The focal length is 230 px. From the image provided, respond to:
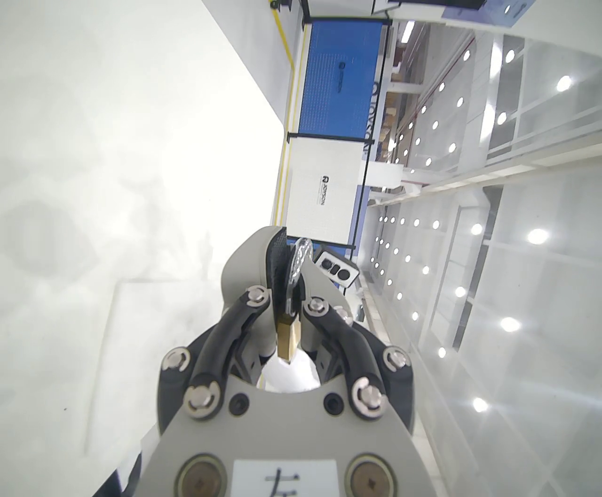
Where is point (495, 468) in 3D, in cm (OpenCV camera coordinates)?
(285.8, 309.9, 273.0)

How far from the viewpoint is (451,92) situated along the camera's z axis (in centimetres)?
428.0

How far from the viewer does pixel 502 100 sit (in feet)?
10.588

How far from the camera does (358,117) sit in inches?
117.40

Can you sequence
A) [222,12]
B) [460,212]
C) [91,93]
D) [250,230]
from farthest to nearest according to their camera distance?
[460,212]
[222,12]
[250,230]
[91,93]

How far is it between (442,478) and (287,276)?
571.7 cm

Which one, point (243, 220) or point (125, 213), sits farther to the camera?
point (243, 220)

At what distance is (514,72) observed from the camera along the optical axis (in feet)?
9.817

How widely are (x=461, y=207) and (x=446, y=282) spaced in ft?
4.946

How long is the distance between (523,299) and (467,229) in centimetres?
158.1

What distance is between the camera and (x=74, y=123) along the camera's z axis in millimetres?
158

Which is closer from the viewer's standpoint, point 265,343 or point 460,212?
point 265,343

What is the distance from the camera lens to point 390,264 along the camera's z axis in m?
6.423

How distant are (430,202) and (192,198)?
5.957m

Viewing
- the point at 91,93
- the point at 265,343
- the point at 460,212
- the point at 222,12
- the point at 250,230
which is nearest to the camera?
the point at 265,343

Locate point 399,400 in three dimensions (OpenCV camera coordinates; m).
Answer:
(0.032, 0.045, 0.065)

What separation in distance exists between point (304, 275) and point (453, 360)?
205.84 inches

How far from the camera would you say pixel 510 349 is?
115.79 inches

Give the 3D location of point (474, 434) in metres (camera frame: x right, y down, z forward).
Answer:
(2.851, 2.906, 3.209)

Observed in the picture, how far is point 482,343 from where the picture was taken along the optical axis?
343.0 centimetres

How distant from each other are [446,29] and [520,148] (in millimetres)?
3059

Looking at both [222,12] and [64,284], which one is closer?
[64,284]

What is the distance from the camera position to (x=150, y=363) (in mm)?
303
